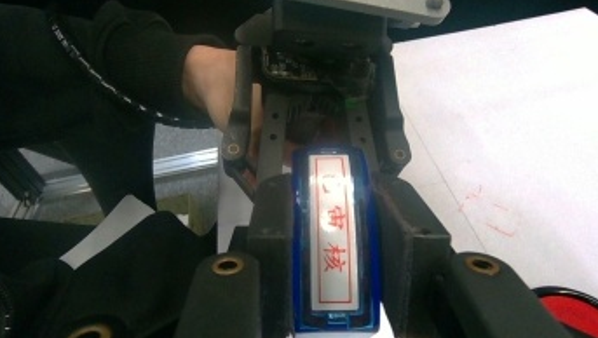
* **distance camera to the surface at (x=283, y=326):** 77mm
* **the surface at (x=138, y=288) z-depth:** 306mm
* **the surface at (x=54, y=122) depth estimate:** 317mm
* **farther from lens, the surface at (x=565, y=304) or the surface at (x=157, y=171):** the surface at (x=157, y=171)
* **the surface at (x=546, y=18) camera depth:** 503mm
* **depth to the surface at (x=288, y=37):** 147mm
